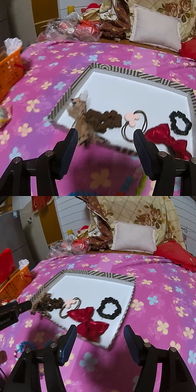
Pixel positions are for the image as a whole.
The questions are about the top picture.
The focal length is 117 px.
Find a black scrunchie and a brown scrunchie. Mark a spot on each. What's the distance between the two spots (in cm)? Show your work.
Black scrunchie: at (180, 122), depth ≈ 24.5 cm
Brown scrunchie: at (105, 119), depth ≈ 23.5 cm
Gap in the image plane ≈ 19.0 cm
Depth gap = 24.5 - 23.5 = 1.0 cm
Total distance = √(gap in the image plane² + depth gap²) = √(19.0² + 1.0²) = 19.0 cm
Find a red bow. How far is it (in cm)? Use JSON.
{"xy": [167, 138], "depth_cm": 20.0}
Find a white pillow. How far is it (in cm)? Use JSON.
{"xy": [155, 29], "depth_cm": 65.9}
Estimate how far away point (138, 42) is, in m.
0.713
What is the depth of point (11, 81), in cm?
33.0
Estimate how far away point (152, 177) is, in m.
0.062
